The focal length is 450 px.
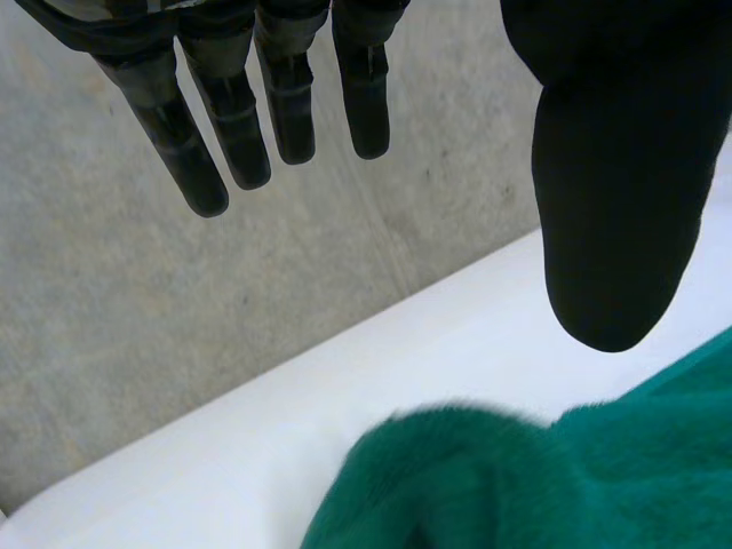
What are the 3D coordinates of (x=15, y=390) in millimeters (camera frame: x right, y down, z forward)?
(-416, 133, 526)

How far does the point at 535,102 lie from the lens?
688 mm

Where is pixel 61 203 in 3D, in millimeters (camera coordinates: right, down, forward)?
(-357, -88, 519)

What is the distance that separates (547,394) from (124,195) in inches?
20.01

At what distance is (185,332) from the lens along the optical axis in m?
0.57

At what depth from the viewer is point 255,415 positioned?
48.4 cm

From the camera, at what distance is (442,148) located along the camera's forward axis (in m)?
0.65

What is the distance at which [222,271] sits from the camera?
58.0 centimetres

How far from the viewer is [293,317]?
0.61 meters

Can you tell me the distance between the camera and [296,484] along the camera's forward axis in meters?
0.33

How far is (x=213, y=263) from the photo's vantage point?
1.889ft

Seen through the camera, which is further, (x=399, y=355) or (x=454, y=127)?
(x=454, y=127)

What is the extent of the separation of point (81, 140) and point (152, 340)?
25.1cm

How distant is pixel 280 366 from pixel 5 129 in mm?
420

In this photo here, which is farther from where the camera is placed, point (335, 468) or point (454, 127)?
point (454, 127)

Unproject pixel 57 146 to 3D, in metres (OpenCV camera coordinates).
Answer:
(-0.356, -0.151, 0.512)

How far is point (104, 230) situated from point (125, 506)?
1.014 feet

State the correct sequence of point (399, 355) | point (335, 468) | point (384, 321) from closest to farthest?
point (335, 468)
point (399, 355)
point (384, 321)

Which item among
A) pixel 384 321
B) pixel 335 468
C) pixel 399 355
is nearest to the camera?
pixel 335 468

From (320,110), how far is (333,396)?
37.2 cm

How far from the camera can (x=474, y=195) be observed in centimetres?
67.3

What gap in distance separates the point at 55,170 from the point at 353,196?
358 millimetres

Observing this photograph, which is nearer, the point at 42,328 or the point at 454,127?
the point at 42,328
